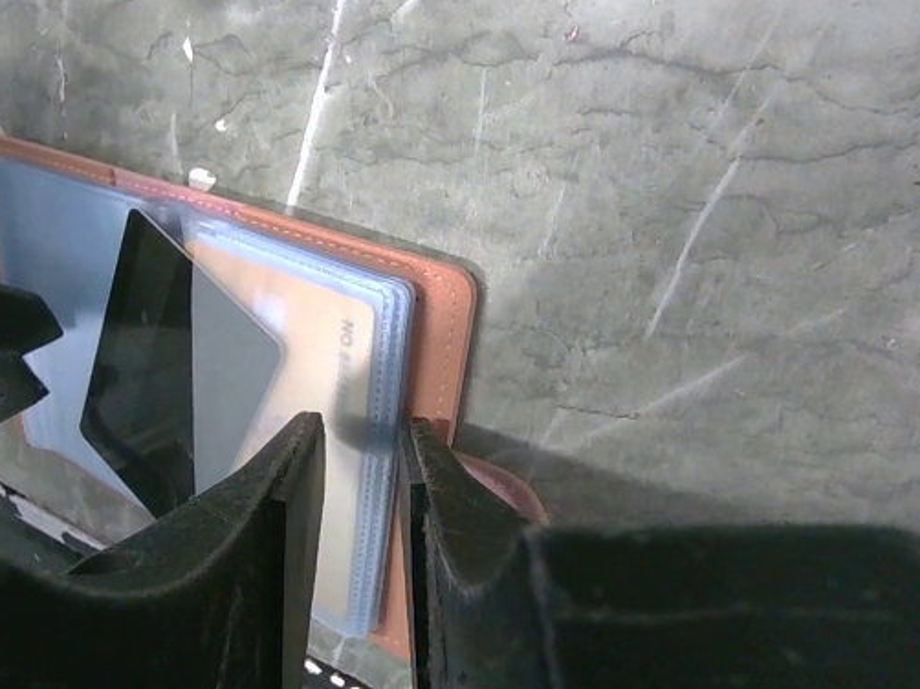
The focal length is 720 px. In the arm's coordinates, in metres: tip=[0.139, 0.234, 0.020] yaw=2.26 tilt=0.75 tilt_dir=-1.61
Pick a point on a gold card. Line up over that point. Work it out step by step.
Gold card: at (325, 328)
Where the gripper would land: (378, 421)
Error right in the picture ≈ -0.013 m
Error up in the picture ≈ 0.019 m
Picture right, in the arm's axes = (cos(yaw), sin(yaw)) = (cos(2.26), sin(2.26)) = (-0.636, 0.772)
Picture up, in the arm's axes = (-sin(yaw), cos(yaw)) = (-0.772, -0.636)
Move = error right × picture right + error up × picture up = -0.013 × (-0.636, 0.772) + 0.019 × (-0.772, -0.636) = (-0.006, -0.022) m
Target = tip + move = (0.139, 0.234) + (-0.006, -0.022) = (0.133, 0.212) m
Length of the move = √((-0.006)² + (-0.022)²) = 0.023 m
Lined up before moving (within 0.02 m)? 0.023 ≥ 0.02, so no
